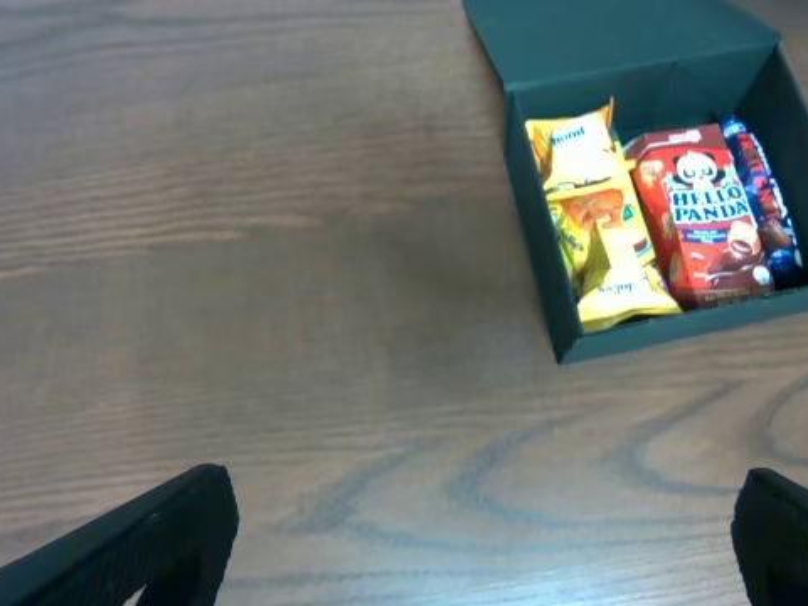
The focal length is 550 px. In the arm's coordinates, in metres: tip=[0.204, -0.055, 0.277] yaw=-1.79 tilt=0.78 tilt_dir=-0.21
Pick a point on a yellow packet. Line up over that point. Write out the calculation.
Yellow packet: pixel (579, 159)
Where the gripper would land: (479, 489)
Gap right in the image ~ 0.067 m
Gap up in the image ~ 0.215 m
Image right, in the arm's axes = (cos(yaw), sin(yaw)) = (cos(-1.79), sin(-1.79)) = (-0.217, -0.976)
Image up, in the arm's axes = (-sin(yaw), cos(yaw)) = (0.976, -0.217)
Move = gap right * image right + gap up * image up = 0.067 * (-0.217, -0.976) + 0.215 * (0.976, -0.217) = (0.195, -0.112) m
Goal = tip + move = (0.204, -0.055) + (0.195, -0.112) = (0.399, -0.167) m
Distance to move = sqrt(0.195**2 + (-0.112)**2) = 0.225 m
Lined up already (within 0.02 m)? 0.225 >= 0.02, so no
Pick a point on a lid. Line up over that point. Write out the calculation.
Lid: pixel (552, 39)
Where the gripper would land: (479, 489)
Gap right in the image ~ 0.053 m
Gap up in the image ~ 0.320 m
Image right, in the arm's axes = (cos(yaw), sin(yaw)) = (cos(-1.79), sin(-1.79)) = (-0.217, -0.976)
Image up, in the arm's axes = (-sin(yaw), cos(yaw)) = (0.976, -0.217)
Move = gap right * image right + gap up * image up = 0.053 * (-0.217, -0.976) + 0.320 * (0.976, -0.217) = (0.301, -0.121) m
Goal = tip + move = (0.204, -0.055) + (0.301, -0.121) = (0.505, -0.176) m
Distance to move = sqrt(0.301**2 + (-0.121)**2) = 0.324 m
Lined up already (within 0.02 m)? 0.324 >= 0.02, so no
